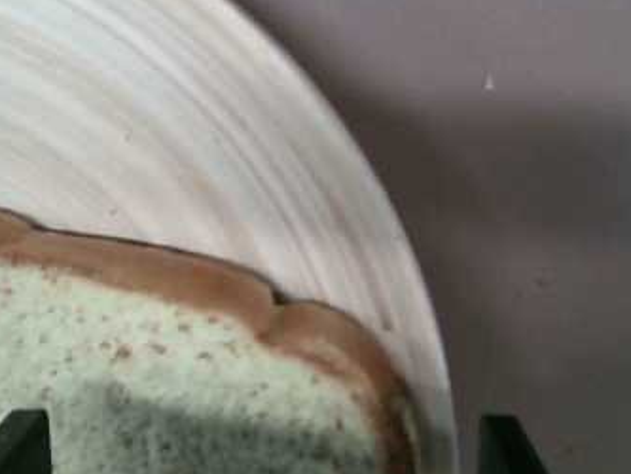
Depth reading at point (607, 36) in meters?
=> 0.172
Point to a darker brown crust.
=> (148, 268)
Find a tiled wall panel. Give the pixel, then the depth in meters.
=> Tiled wall panel not found.
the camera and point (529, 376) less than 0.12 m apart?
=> Nope.
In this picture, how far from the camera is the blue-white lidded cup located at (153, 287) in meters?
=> No blue-white lidded cup in view.
